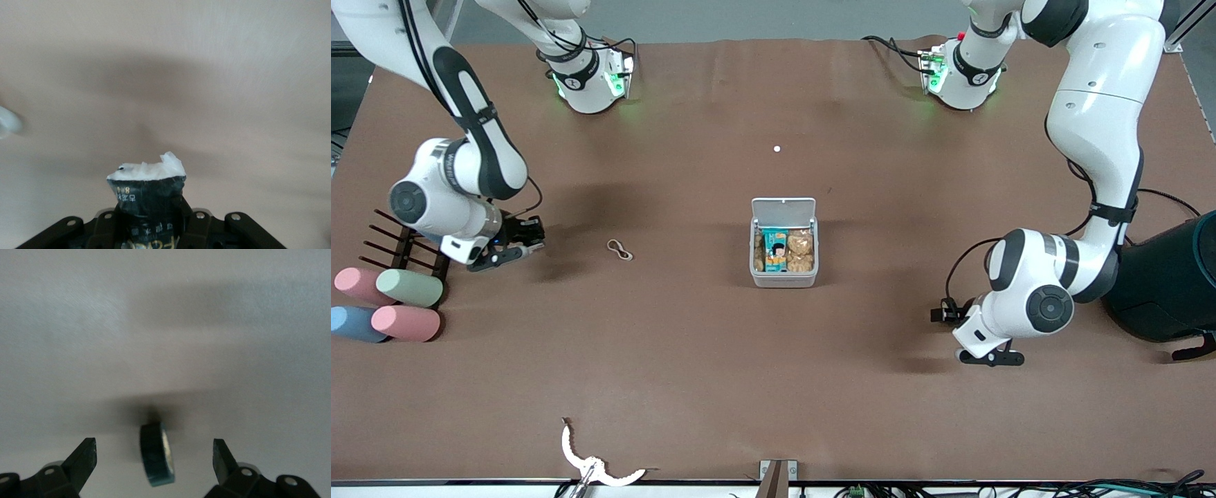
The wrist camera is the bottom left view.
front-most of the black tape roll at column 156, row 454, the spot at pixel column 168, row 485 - The black tape roll at column 156, row 454
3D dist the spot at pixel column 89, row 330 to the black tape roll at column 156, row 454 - 0.112 m
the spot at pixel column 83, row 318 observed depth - 0.157 m
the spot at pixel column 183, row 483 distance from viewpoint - 0.210 m
